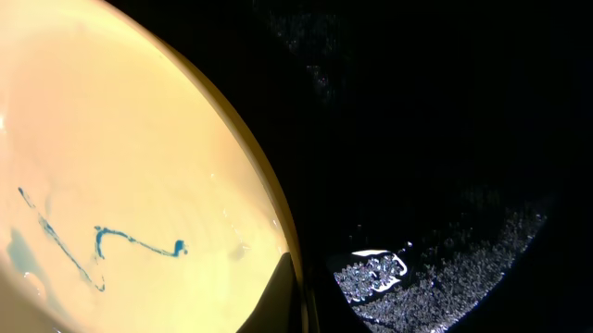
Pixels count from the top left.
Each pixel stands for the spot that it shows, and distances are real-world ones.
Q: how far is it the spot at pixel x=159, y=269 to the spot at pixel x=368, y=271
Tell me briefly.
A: 0.080 meters or so.
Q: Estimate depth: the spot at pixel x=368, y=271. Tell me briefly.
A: 0.101 meters from the camera.
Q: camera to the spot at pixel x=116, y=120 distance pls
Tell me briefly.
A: It's roughly 0.101 meters from the lens.
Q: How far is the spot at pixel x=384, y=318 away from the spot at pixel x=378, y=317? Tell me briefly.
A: I'd say 0.002 meters.
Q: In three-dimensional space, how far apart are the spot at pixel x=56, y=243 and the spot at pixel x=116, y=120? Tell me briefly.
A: It's about 0.074 meters.
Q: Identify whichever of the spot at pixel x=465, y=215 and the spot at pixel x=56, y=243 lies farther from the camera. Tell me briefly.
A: The farther one is the spot at pixel x=56, y=243.
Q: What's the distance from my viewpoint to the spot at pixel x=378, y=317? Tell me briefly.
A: It's about 0.106 meters away.
